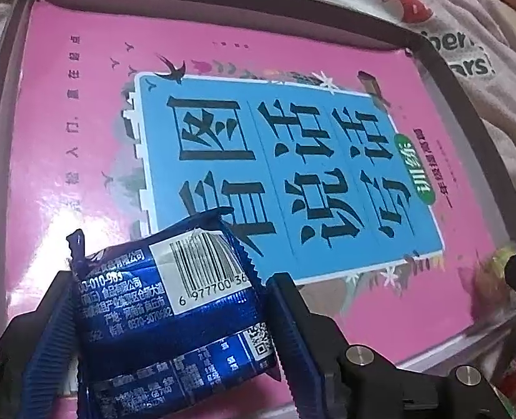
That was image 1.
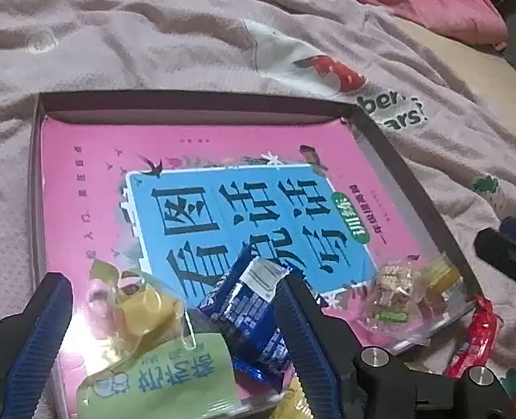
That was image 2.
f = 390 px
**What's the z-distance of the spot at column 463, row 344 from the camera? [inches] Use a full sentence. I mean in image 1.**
Along the camera's viewing axis, the spot at column 463, row 344 is 7.0 in out.

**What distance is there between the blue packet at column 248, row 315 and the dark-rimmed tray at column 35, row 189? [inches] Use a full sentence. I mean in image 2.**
The real-world distance between the blue packet at column 248, row 315 and the dark-rimmed tray at column 35, row 189 is approximately 5.4 in.

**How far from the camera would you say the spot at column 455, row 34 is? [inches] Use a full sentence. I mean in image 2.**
The distance from the camera to the spot at column 455, row 34 comes out to 40.0 in.

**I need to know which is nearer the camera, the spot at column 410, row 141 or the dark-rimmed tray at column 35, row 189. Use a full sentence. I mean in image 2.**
From the camera's viewpoint, the closer of the spot at column 410, row 141 and the dark-rimmed tray at column 35, row 189 is the dark-rimmed tray at column 35, row 189.

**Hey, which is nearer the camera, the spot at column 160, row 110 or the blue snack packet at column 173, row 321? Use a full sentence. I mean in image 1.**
Of the spot at column 160, row 110 and the blue snack packet at column 173, row 321, the one in front from the camera's view is the blue snack packet at column 173, row 321.

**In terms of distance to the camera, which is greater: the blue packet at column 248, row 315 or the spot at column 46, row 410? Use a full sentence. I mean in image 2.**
Out of the blue packet at column 248, row 315 and the spot at column 46, row 410, the one further from the camera is the blue packet at column 248, row 315.

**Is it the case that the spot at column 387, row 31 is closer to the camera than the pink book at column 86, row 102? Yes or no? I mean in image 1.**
No.

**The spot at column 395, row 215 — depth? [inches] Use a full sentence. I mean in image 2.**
The camera sees the spot at column 395, row 215 at a depth of 13.0 in.

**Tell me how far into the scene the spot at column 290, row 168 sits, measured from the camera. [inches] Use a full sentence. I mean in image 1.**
The distance from the camera to the spot at column 290, row 168 comes out to 7.4 in.

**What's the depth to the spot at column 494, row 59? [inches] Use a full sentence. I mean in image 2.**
The scene depth at the spot at column 494, row 59 is 45.7 in.

